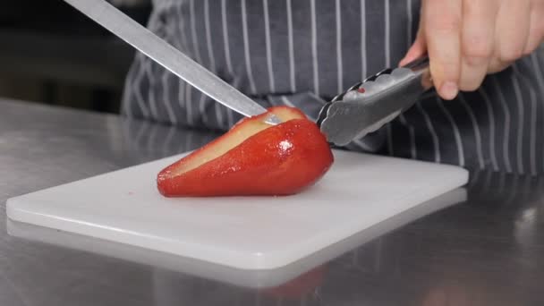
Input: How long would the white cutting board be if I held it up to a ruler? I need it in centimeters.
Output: A ruler laid along the white cutting board would read about 26.2cm.
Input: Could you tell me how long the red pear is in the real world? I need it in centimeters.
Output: The physical length of the red pear comes to roughly 10.3cm.
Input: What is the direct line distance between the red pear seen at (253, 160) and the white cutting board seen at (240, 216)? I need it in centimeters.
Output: Between the red pear seen at (253, 160) and the white cutting board seen at (240, 216), the distance is 3.9cm.
